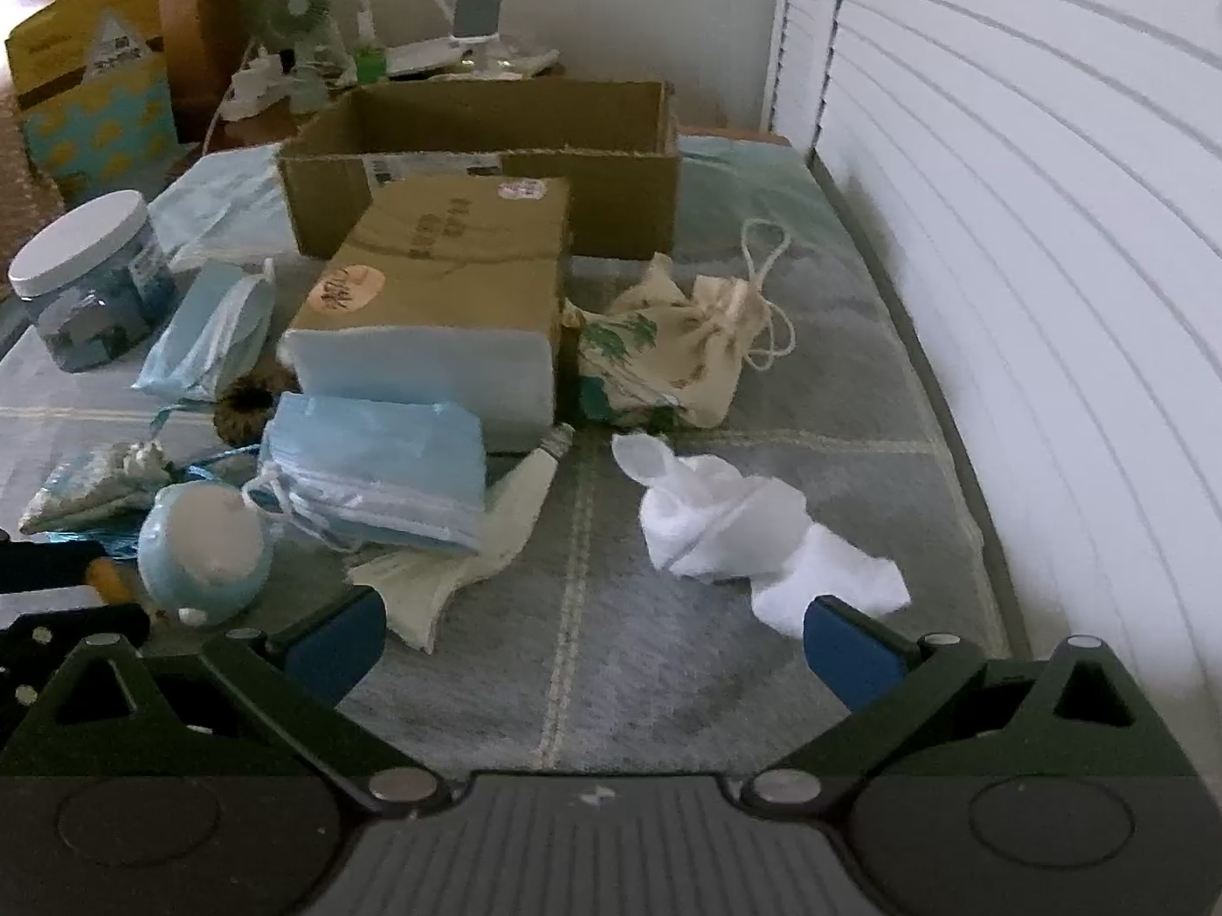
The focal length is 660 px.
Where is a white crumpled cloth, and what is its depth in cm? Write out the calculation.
Location: (733, 537)
Endpoints: (731, 580), (783, 480)
Size in pixels = sqrt((783 - 731)^2 + (580 - 480)^2) = 113 px
Real size: about 3.3 cm
Depth = focal length * real size / size in pixels = 660 * 3.3 / 113 = 19.3 cm
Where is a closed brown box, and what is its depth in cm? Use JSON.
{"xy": [445, 257], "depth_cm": 23.6}
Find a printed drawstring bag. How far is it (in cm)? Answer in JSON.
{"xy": [680, 355], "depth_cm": 25.0}
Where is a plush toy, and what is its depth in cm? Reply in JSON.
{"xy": [206, 545], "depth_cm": 16.9}
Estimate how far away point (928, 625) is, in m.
0.197
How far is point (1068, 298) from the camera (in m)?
0.189
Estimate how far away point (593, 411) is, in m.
0.236
